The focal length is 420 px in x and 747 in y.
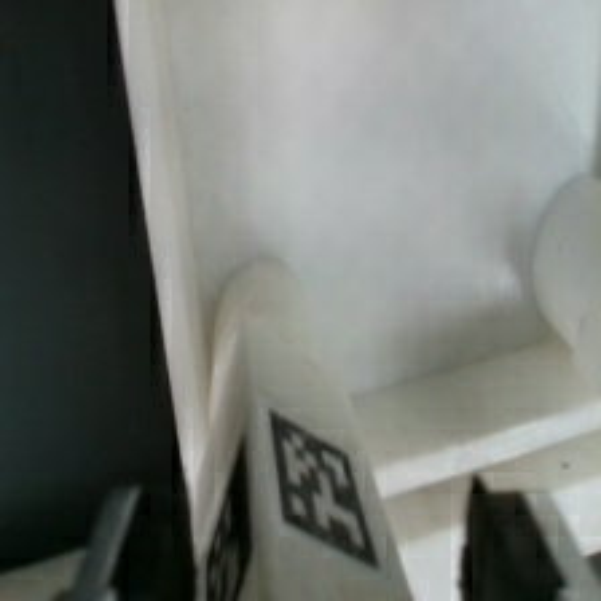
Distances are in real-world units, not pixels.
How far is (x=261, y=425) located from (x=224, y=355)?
0.051 metres

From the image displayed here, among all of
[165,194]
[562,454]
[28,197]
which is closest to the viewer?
[165,194]

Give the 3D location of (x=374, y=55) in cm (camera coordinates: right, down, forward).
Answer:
(2.2, -4.4, 13.7)

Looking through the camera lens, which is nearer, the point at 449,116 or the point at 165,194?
the point at 165,194

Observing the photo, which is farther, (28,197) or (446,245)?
(446,245)

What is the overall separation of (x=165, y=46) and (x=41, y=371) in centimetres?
7.6

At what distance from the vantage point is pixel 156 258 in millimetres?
112

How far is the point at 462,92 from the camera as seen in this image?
0.472 ft

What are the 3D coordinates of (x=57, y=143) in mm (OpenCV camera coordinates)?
(-74, -26, 128)

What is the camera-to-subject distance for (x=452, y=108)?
0.475ft

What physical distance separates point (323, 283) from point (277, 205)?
0.077 feet

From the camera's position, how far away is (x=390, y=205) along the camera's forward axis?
0.490ft

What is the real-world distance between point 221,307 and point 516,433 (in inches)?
4.10

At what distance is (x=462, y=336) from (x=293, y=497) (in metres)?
0.106

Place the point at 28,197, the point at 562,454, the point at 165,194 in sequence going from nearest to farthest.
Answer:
the point at 165,194 → the point at 28,197 → the point at 562,454

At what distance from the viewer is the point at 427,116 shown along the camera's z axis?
144 mm

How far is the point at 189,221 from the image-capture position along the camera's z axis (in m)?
0.138

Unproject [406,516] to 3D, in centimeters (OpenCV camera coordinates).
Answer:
(3.5, 4.3, 14.6)

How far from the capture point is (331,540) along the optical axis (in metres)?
0.082

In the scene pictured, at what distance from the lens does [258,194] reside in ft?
0.464

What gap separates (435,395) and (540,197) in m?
0.056

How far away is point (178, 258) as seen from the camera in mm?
115

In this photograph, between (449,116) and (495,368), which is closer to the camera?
(449,116)
